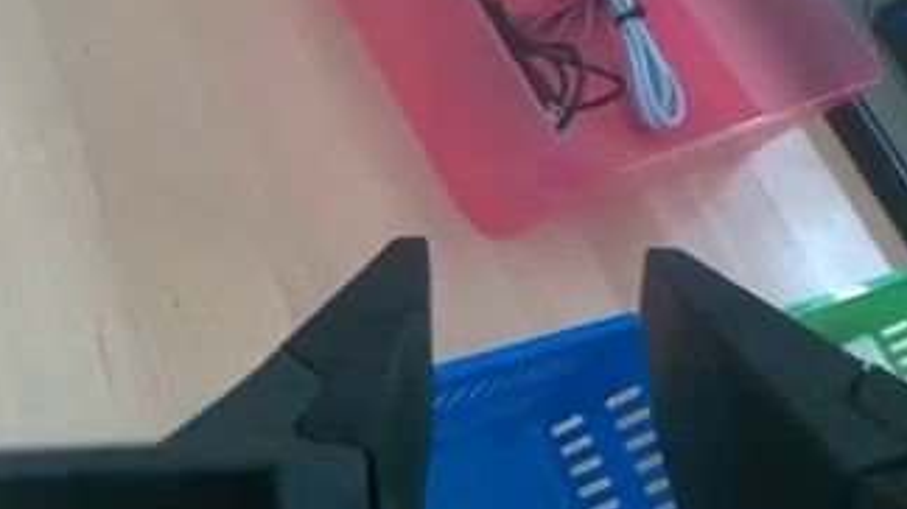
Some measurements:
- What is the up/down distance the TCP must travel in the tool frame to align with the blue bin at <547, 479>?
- Down 15.1 centimeters
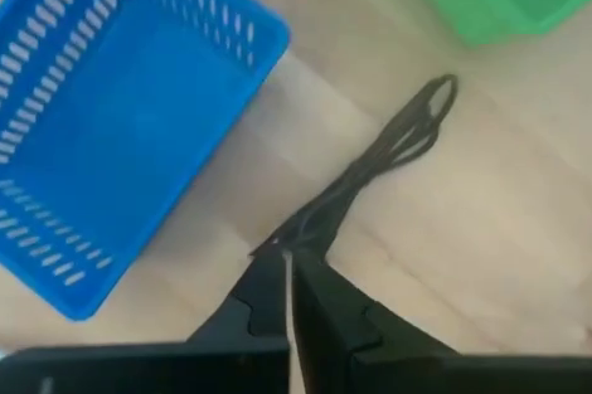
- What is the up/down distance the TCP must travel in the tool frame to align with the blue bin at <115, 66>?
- Up 4.5 centimeters
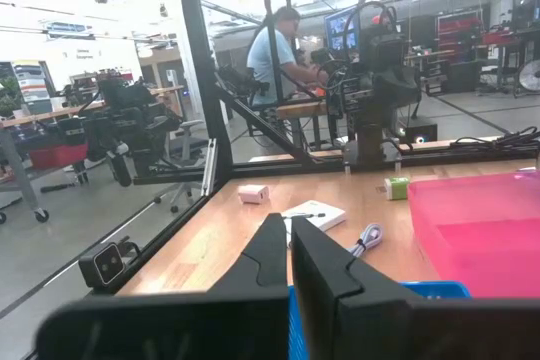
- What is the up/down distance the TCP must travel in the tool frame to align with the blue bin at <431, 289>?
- Down 12.8 centimeters
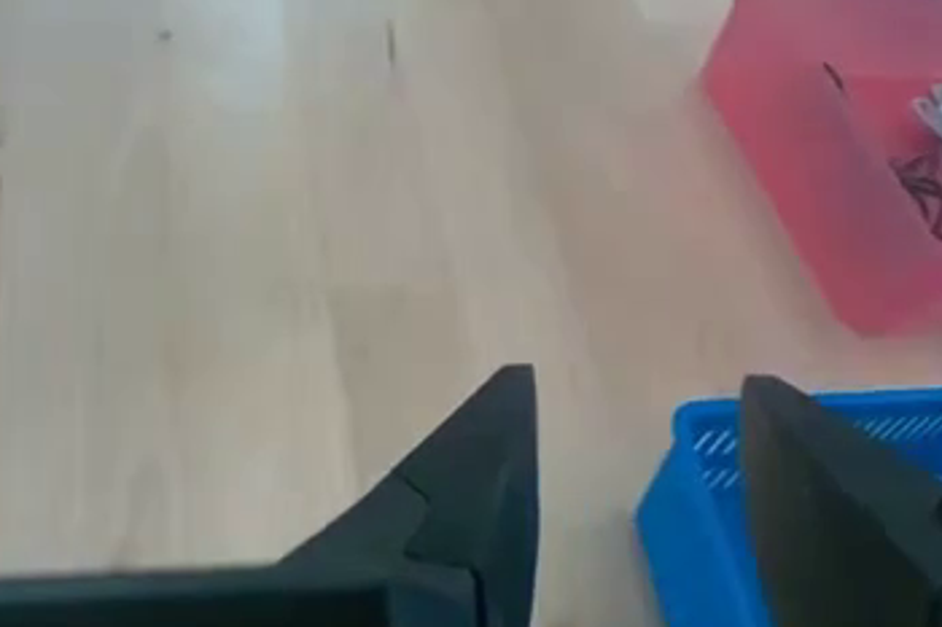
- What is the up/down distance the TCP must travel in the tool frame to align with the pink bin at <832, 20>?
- Up 2.3 centimeters
